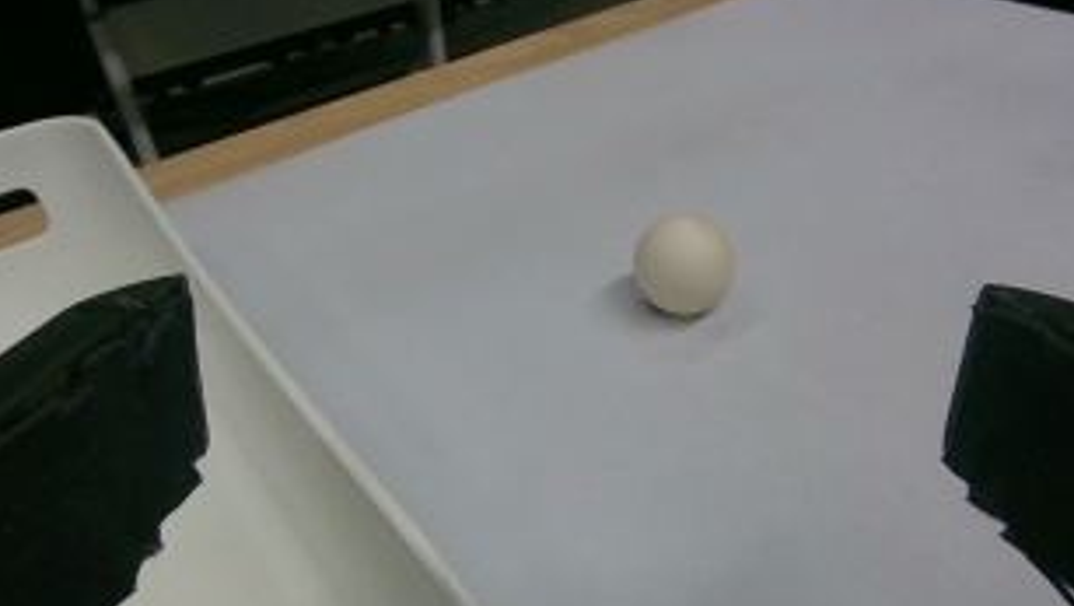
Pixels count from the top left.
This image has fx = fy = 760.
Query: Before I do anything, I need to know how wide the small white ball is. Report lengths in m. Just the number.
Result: 0.038
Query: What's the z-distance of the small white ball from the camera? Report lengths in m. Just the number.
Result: 0.293
